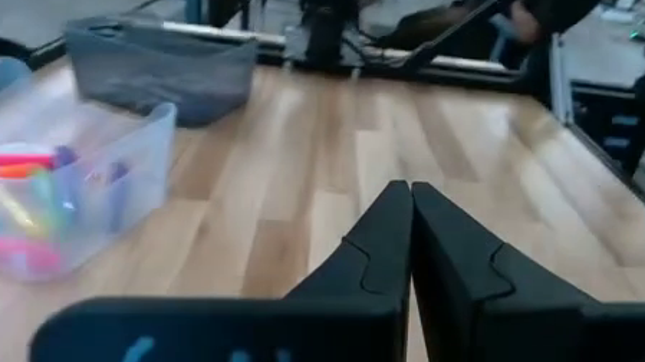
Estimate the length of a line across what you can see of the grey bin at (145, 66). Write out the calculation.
Actual span ≈ 19.8 cm
Opposite edges: (72, 62), (250, 88)
Span in the image = √((250 − 72)² + (88 − 62)²) = 180 px
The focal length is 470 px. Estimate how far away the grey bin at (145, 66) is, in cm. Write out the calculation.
Distance from the camera = focal length × actual span ÷ span in the image = 470 × 19.8 ÷ 180 = 51.7 cm
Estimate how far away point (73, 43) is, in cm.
51.6
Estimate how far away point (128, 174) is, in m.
0.330
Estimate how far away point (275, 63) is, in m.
0.744
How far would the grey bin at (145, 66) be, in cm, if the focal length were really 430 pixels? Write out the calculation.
Distance from the camera = focal length × actual span ÷ span in the image = 430 × 19.8 ÷ 180 = 47.3 cm
